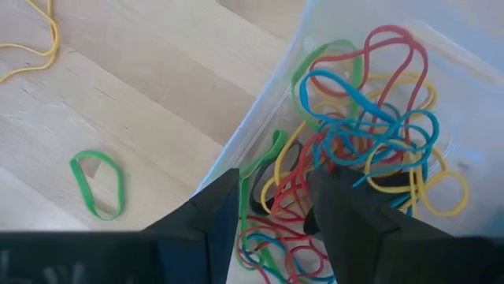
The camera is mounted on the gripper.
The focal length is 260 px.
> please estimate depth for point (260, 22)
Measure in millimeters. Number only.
192
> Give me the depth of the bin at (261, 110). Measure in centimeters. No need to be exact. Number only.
20
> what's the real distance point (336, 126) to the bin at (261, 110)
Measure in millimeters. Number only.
61
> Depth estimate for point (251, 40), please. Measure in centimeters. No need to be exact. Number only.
19
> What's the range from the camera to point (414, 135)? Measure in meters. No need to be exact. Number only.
0.17
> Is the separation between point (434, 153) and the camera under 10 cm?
no
